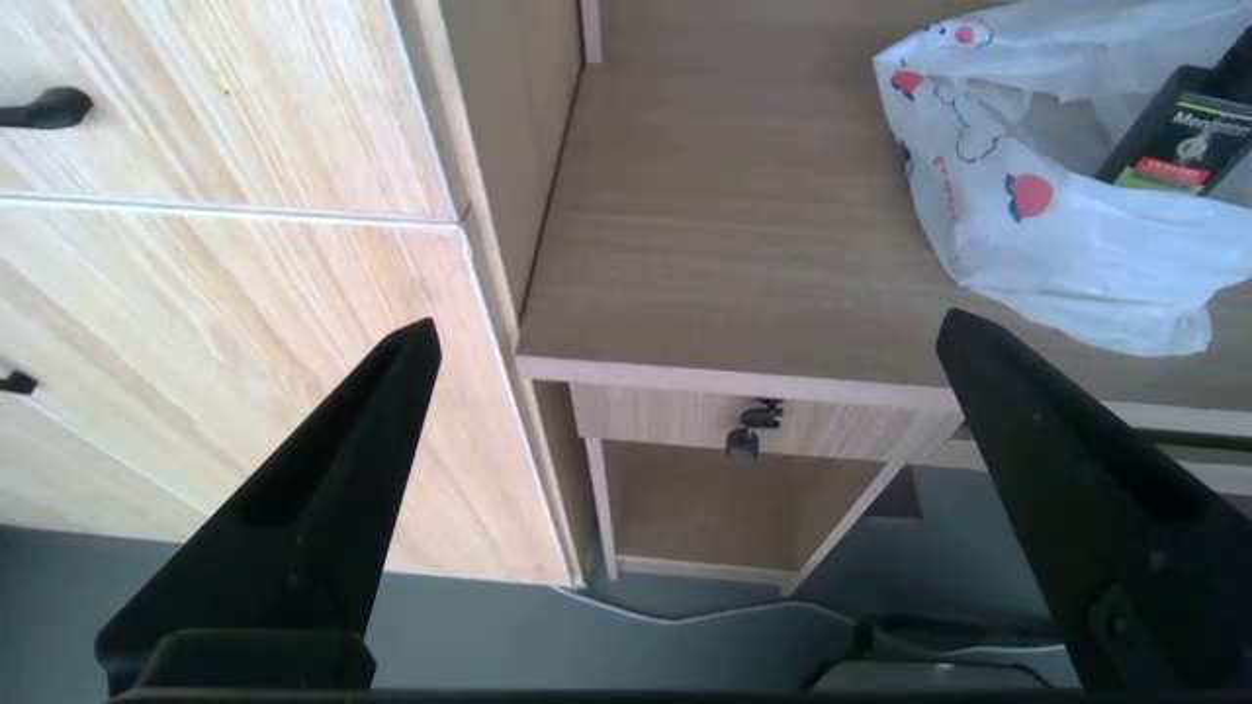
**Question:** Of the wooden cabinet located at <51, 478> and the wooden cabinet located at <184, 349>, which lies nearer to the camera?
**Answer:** The wooden cabinet located at <184, 349>

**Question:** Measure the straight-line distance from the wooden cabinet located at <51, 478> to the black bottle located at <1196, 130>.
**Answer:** 1.191 metres

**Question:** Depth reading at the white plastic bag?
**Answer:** 0.363 metres

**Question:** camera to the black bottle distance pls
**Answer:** 0.418 metres

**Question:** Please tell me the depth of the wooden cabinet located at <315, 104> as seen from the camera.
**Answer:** 0.272 metres

